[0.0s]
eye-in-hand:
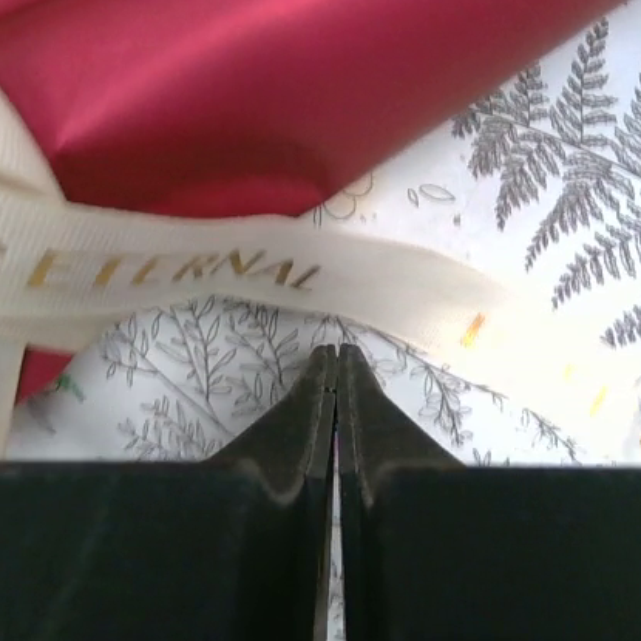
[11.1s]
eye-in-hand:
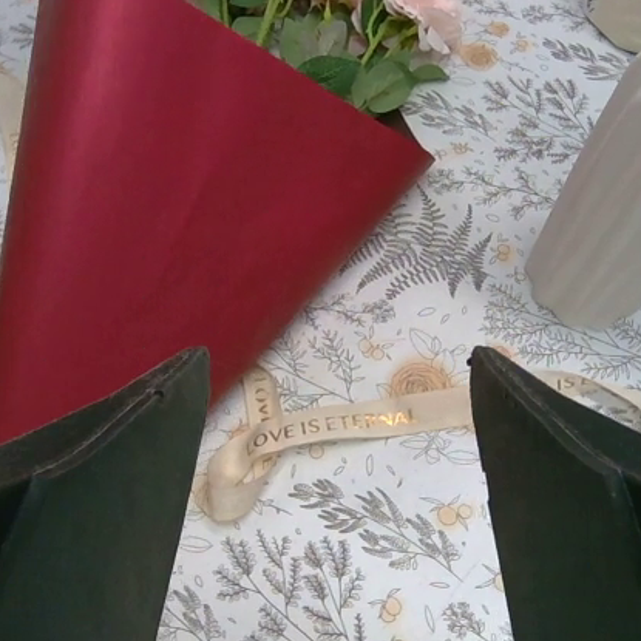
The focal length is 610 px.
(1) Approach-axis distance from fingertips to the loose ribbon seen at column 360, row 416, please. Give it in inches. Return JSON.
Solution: {"result_in": 4.1}
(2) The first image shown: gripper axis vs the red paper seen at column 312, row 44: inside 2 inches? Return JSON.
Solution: {"result": false}
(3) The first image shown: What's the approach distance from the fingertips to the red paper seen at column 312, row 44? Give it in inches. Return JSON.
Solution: {"result_in": 0.3}
